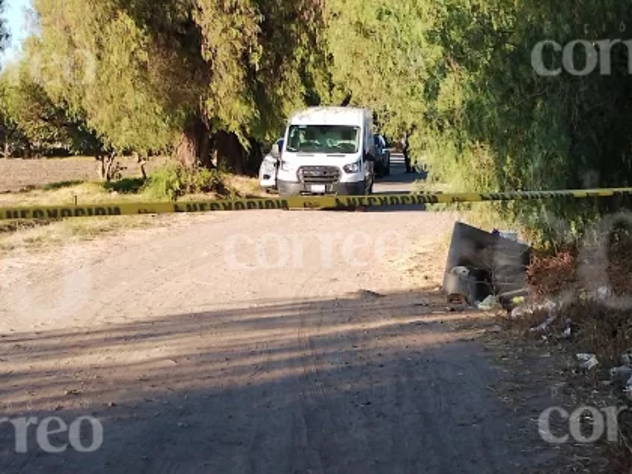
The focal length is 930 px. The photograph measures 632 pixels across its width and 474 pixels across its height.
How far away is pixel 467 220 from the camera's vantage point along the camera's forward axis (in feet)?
43.4

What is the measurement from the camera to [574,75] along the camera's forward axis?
32.1ft

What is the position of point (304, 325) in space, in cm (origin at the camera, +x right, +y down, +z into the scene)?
(-12, 94, 984)

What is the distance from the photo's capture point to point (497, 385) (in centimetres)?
749

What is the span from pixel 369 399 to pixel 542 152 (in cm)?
425

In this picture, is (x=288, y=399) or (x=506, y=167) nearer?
(x=288, y=399)

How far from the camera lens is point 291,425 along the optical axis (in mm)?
6492

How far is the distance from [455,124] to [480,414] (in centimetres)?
535

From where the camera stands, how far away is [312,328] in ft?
31.8

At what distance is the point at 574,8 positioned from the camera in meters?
9.77

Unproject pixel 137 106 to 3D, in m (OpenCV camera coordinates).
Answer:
(-4.70, -3.45, 24.60)

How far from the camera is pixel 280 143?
26.9 meters

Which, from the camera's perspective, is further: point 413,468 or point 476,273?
point 476,273

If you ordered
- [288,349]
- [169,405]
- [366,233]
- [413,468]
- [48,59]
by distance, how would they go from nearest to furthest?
[413,468] → [169,405] → [288,349] → [366,233] → [48,59]

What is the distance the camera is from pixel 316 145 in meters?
24.4

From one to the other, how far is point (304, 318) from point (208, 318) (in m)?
1.06

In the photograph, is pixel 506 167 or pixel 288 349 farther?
pixel 506 167

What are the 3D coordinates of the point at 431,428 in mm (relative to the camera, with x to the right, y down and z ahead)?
(790, 1311, 6411)

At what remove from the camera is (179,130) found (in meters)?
26.8

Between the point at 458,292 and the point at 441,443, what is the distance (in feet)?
16.2

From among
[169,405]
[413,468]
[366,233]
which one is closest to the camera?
[413,468]

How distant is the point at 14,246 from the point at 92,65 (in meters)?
9.98

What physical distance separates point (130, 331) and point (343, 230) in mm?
9816
